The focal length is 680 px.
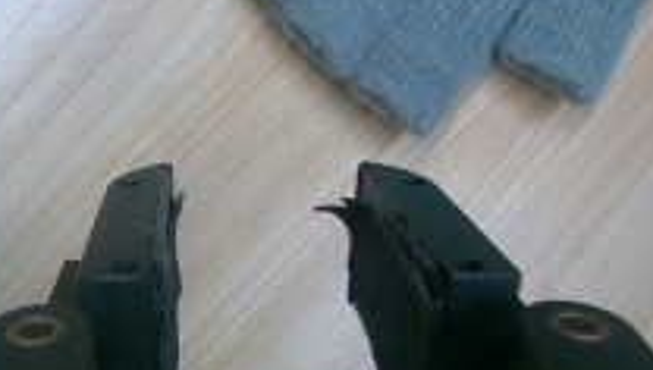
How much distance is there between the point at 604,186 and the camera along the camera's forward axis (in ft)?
0.656

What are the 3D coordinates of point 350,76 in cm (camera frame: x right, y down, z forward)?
(0.5, -2.6, 17.3)

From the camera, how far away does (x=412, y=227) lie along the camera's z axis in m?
0.090

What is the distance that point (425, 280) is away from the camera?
0.084 metres

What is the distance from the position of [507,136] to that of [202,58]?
0.084 m

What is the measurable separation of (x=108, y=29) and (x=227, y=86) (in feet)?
0.109

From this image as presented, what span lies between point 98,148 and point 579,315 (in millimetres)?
118

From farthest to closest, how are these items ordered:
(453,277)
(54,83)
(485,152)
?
(485,152) > (54,83) > (453,277)

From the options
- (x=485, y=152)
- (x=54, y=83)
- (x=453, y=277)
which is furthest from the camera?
(x=485, y=152)

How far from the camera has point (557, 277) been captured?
190 millimetres

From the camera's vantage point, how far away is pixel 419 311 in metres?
0.083

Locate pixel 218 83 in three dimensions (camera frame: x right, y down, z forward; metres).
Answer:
(-0.028, -0.026, 0.173)

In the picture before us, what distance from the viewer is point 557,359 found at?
0.072 metres

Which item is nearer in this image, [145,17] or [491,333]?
[491,333]

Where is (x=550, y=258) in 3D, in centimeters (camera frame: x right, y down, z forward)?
(5.8, 2.0, 19.1)

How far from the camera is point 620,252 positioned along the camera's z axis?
197 millimetres

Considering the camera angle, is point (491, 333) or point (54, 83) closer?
point (491, 333)

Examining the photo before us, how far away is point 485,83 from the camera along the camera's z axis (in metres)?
0.196

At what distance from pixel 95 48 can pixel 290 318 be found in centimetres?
8.3

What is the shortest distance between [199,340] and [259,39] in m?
0.079

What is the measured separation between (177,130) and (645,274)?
0.432 ft

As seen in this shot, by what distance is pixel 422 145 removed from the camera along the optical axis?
187 mm

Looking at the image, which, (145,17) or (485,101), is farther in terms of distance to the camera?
(485,101)
